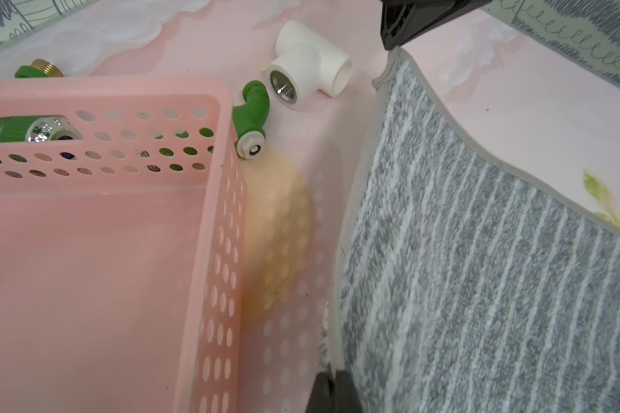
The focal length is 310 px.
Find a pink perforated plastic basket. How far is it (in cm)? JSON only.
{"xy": [72, 246], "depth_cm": 20.5}
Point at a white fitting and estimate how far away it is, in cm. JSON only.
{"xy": [313, 65], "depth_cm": 23.9}
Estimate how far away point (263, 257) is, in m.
0.207
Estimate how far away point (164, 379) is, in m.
0.175
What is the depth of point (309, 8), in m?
0.315
